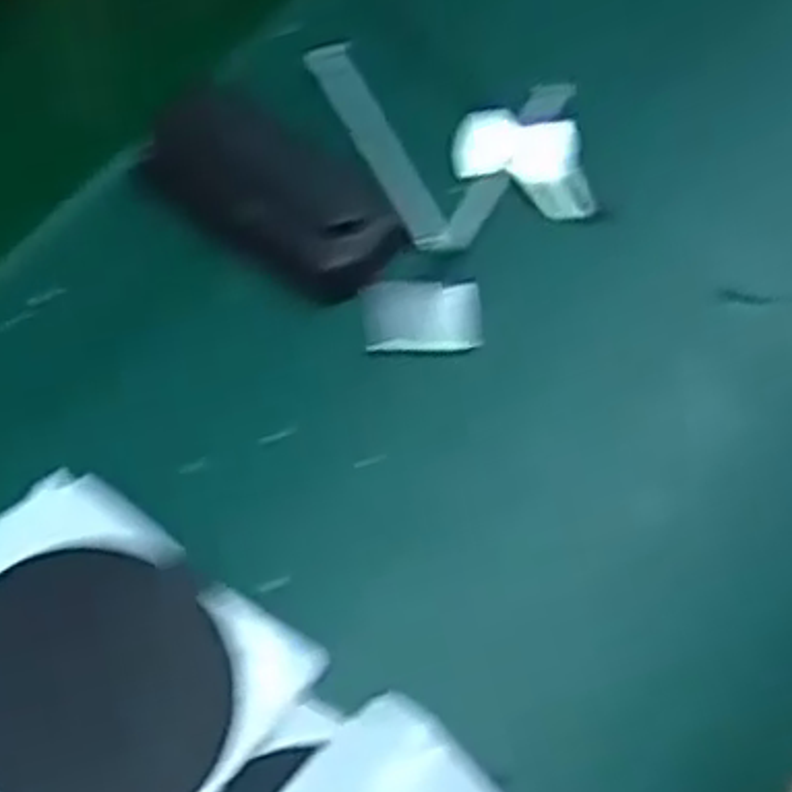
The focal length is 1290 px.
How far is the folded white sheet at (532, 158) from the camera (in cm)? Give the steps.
Edges: (454, 173), (585, 173)
Actual span ≈ 5.5 cm
Span in pixels = 585 - 454 = 131 px
Depth = focal length × actual span / span in pixels = 1290 × 5.5 / 131 = 54.2 cm
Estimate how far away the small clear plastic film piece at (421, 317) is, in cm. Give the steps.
Edges: (361, 315), (481, 315)
Actual span ≈ 4.7 cm
Span in pixels = 481 - 361 = 120 px
Depth = focal length × actual span / span in pixels = 1290 × 4.7 / 120 = 50.5 cm
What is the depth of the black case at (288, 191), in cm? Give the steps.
Edges: (158, 118), (388, 263)
Actual span ≈ 10.8 cm
Span in pixels = √((388 - 158)² + (263 - 118)²) = 272 px
Depth = focal length × actual span / span in pixels = 1290 × 10.8 / 272 = 51.2 cm
